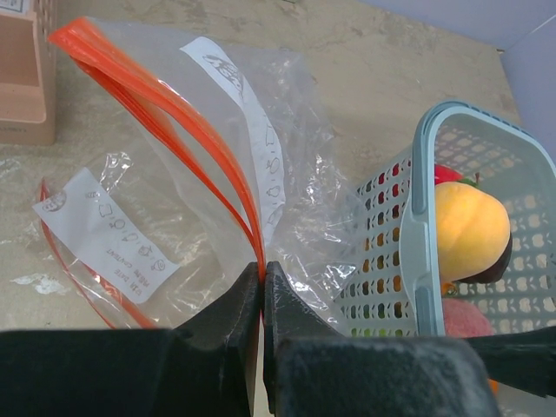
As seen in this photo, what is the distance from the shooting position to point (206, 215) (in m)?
0.353

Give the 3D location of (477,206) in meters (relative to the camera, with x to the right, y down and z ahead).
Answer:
(0.153, -0.004, 0.263)

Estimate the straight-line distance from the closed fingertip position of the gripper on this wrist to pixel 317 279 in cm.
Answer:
23.5

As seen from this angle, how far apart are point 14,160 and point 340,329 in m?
0.354

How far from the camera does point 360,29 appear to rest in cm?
56.0

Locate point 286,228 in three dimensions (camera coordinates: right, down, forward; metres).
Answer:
(0.004, 0.019, 0.381)

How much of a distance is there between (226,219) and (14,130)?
0.652 ft

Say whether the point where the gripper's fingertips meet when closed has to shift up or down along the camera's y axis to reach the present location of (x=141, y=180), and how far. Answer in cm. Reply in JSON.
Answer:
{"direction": "up", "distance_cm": 5.6}

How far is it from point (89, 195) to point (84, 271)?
0.072 meters

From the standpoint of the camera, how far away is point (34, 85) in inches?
12.55

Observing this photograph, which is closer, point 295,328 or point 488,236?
point 295,328

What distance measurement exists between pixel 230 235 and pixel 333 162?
178 mm

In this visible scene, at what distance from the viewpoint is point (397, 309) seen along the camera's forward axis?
0.283 metres

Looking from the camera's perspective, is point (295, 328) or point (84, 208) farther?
point (84, 208)

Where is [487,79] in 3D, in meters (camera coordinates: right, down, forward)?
(0.422, -0.271, 0.686)

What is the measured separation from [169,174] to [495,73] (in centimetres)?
71.9

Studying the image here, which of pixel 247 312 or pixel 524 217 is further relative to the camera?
pixel 524 217

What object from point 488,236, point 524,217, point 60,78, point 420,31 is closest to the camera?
point 488,236

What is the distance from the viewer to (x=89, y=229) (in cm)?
30.8

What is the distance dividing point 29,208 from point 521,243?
49.6 cm

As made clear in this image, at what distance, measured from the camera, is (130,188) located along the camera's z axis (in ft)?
1.093

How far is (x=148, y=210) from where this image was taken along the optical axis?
33.4 cm

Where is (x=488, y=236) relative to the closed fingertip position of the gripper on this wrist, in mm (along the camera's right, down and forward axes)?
(169, -5, 112)

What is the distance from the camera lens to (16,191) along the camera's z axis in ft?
0.958

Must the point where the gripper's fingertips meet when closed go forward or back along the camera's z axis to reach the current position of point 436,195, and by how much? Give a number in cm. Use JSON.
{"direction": "forward", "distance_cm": 13.2}

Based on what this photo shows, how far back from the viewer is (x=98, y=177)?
32.4 centimetres

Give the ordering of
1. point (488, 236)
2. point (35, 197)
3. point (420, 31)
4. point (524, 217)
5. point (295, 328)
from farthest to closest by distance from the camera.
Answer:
point (420, 31)
point (524, 217)
point (35, 197)
point (488, 236)
point (295, 328)
